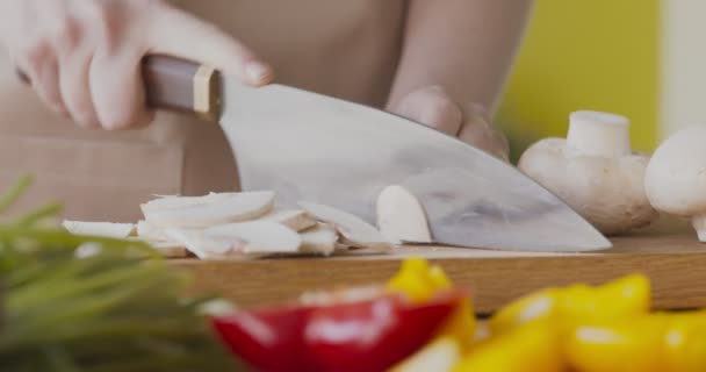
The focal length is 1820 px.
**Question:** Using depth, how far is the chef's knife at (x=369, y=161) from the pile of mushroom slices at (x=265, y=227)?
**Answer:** 111 millimetres

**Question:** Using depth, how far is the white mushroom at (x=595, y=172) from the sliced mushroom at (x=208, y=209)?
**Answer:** 189 millimetres

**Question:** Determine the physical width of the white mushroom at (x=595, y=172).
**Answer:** 64 millimetres

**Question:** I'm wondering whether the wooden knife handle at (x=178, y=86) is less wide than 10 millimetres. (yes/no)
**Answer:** no

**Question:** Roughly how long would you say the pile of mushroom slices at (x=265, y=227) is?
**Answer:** 158 millimetres

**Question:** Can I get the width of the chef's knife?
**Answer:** 50 millimetres

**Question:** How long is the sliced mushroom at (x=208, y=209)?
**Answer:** 57 millimetres

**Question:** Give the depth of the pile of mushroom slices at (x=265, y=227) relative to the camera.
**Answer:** 788 millimetres

